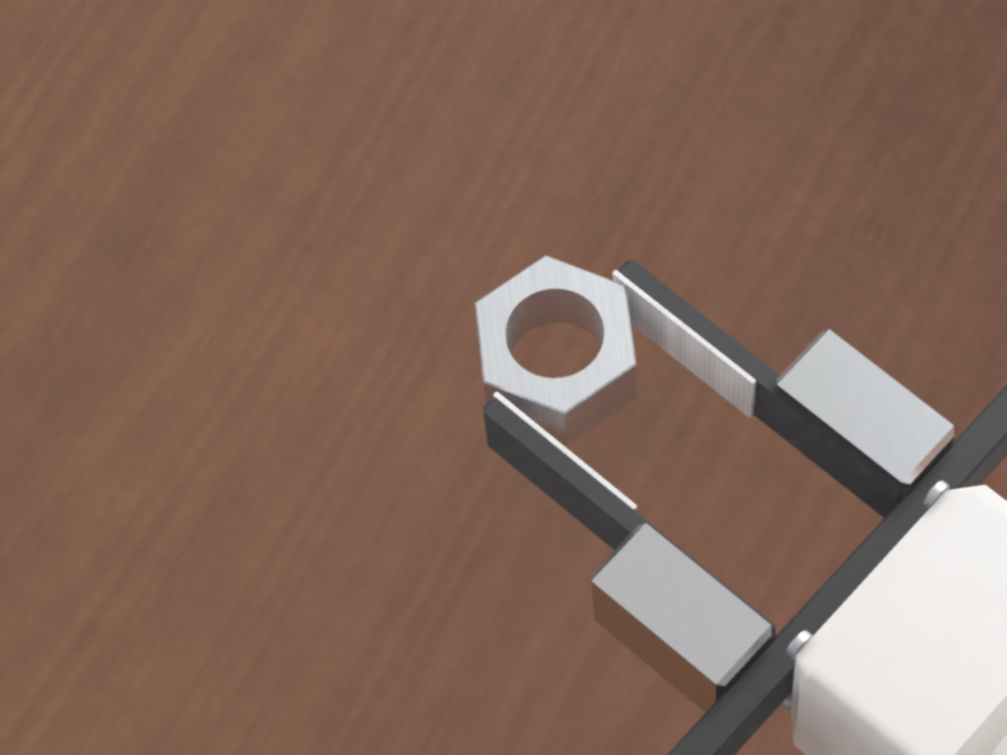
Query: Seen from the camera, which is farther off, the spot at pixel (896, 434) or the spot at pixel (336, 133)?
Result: Depth comparison of the spot at pixel (896, 434) and the spot at pixel (336, 133): the farther is the spot at pixel (336, 133).
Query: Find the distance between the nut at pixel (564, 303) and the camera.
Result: Measured from the camera, the nut at pixel (564, 303) is 55.0 cm away.
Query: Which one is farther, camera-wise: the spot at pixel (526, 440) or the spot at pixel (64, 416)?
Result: Checking the spot at pixel (526, 440) against the spot at pixel (64, 416), the farther from the camera turns out to be the spot at pixel (64, 416).
